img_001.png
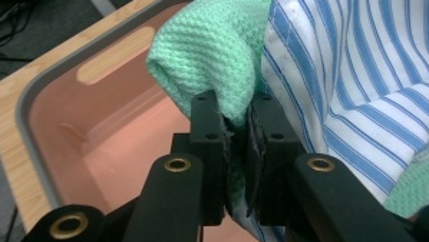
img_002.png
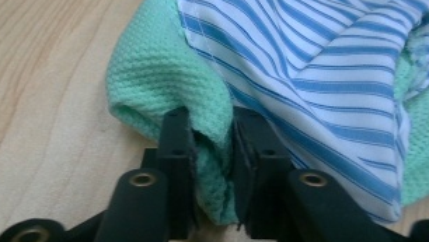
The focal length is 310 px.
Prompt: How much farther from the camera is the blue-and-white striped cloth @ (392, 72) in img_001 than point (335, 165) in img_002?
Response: 32 millimeters

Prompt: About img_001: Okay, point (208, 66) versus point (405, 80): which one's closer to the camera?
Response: Point (208, 66)

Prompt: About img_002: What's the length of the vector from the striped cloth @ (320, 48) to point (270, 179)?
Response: 81 millimeters

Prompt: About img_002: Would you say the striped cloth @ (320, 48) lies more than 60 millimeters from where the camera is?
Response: Yes

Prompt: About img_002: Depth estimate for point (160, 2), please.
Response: 112 millimeters

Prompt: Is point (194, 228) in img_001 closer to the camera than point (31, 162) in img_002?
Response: Yes

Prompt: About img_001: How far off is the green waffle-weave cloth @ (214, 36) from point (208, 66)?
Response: 10 millimeters

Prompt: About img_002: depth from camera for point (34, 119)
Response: 109 millimeters

